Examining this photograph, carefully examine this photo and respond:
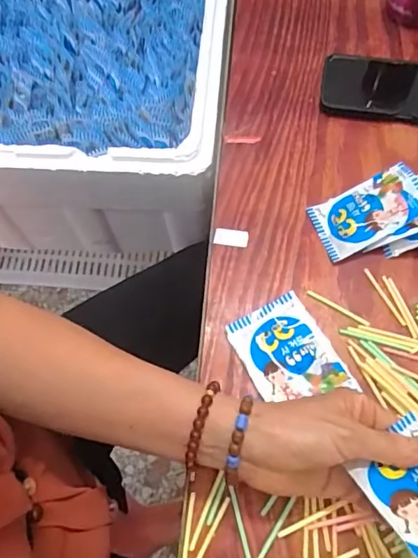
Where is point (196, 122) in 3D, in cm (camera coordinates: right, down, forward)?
(-1.3, -16.9, 53.4)

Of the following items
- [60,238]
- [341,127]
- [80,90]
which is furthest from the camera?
[60,238]

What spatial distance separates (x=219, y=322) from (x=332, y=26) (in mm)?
401

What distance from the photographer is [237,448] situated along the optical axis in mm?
328

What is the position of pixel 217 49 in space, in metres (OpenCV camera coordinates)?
(0.009, -0.268, 0.573)

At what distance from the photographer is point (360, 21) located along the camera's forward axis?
59.4 cm

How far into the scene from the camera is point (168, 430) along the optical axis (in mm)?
346

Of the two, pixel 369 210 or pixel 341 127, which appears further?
pixel 341 127

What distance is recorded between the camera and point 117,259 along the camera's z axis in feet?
3.824

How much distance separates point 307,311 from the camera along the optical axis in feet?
1.466

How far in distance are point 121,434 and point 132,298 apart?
0.309m

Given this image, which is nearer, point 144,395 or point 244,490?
point 144,395

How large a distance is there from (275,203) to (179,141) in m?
0.125

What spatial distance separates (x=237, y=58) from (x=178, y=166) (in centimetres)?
16.8

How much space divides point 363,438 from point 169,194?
1.092 feet

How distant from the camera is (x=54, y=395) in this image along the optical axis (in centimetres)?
34.8

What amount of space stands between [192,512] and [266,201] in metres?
0.288

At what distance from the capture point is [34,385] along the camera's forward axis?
1.138ft

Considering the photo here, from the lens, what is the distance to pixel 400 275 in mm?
462

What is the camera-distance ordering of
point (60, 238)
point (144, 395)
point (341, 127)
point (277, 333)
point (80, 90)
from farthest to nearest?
point (60, 238) → point (80, 90) → point (341, 127) → point (277, 333) → point (144, 395)

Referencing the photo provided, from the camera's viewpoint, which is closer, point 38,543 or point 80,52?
point 38,543

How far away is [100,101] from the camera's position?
59.1 centimetres

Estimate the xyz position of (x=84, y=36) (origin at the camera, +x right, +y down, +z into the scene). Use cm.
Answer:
(-15.9, -31.3, 63.4)
